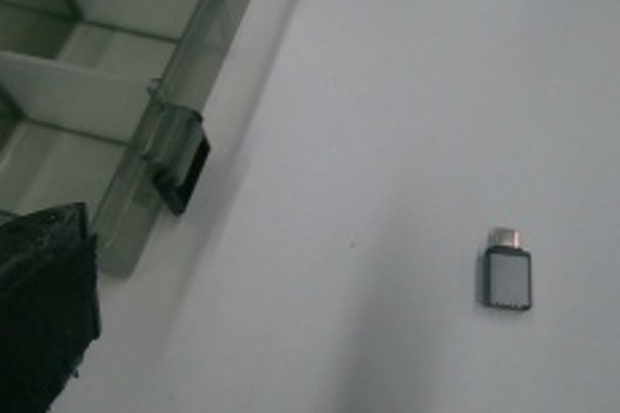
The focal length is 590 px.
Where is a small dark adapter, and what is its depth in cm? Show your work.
Location: (505, 260)
Opposite edges: (483, 269), (529, 269)
Span in pixels = 529 - 483 = 46 px
Actual span ≈ 1.5 cm
Depth = focal length * actual span / span in pixels = 590 * 1.5 / 46 = 19.2 cm
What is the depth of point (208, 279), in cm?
19.2
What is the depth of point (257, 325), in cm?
18.6
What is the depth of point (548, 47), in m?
0.235
